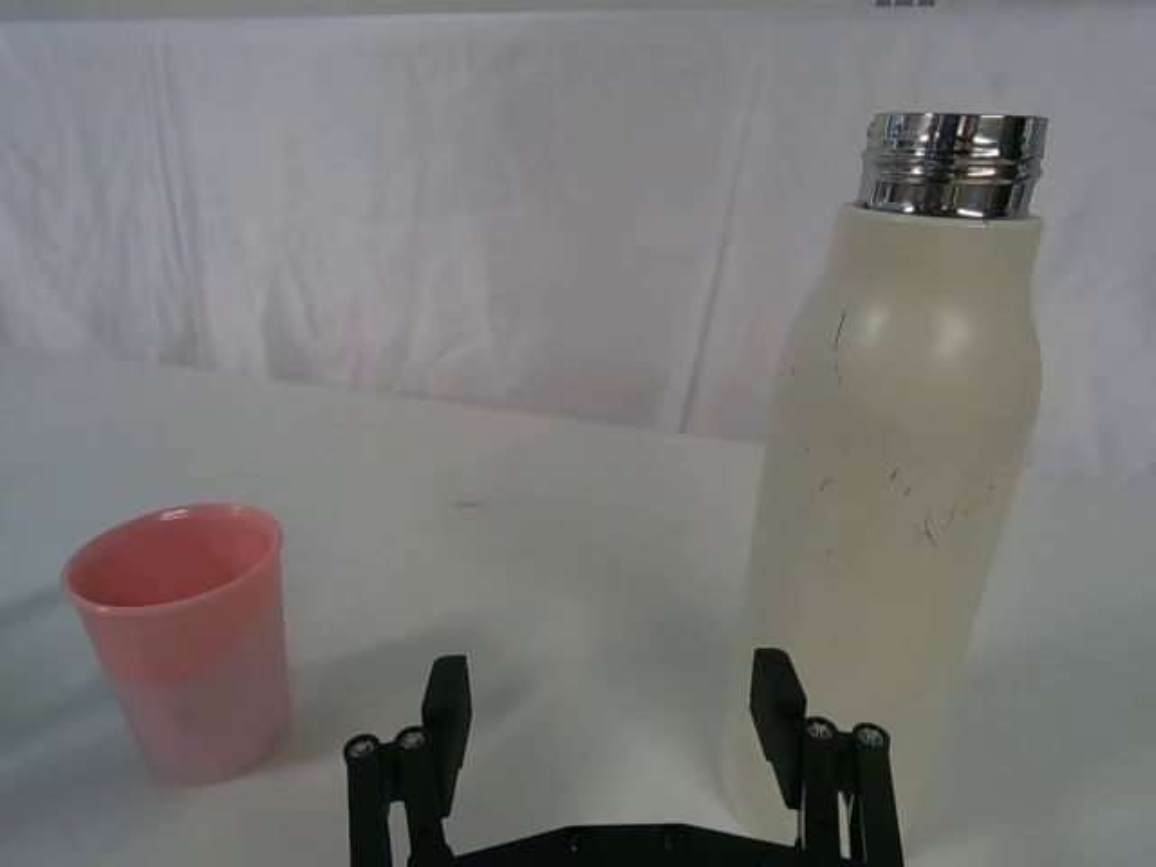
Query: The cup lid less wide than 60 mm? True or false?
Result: true
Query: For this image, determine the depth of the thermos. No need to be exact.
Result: approx. 179 mm
